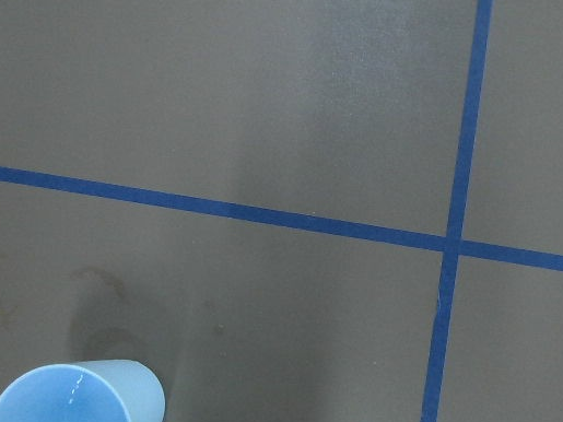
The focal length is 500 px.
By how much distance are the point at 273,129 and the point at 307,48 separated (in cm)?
6.2

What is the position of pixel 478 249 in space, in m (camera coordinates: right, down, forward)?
(0.129, 0.025, 0.325)

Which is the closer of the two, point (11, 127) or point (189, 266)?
point (189, 266)

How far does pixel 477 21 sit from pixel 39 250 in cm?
33.8

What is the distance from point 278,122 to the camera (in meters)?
0.346

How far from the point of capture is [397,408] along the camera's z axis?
31.8cm

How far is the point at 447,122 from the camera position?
336 millimetres

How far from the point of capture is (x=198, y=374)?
332 mm

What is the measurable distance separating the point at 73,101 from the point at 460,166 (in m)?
0.271

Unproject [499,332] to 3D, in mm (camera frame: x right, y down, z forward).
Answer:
(140, 78, 318)

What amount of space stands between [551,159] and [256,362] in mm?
236

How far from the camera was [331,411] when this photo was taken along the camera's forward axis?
32.2 centimetres

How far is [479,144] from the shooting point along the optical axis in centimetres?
33.3

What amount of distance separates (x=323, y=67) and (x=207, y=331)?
0.642ft

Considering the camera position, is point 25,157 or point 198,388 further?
point 25,157

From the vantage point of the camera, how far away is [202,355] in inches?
13.11

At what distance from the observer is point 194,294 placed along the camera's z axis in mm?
338

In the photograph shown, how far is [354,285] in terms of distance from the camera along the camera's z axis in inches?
12.97

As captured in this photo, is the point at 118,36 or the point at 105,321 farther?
the point at 118,36

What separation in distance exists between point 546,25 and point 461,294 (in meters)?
0.192

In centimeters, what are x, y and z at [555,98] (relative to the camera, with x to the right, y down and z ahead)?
(18.4, -7.5, 33.2)
